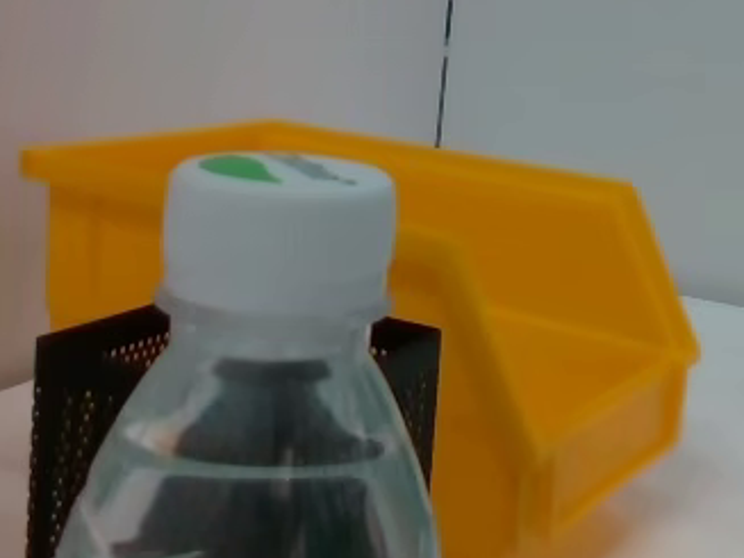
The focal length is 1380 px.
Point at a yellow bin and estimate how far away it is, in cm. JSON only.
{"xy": [538, 265], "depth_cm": 54.5}
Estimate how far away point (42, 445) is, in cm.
32.1
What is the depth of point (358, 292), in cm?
18.9
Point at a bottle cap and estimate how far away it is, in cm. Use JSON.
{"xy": [274, 235], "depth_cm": 18.1}
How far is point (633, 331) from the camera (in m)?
0.528
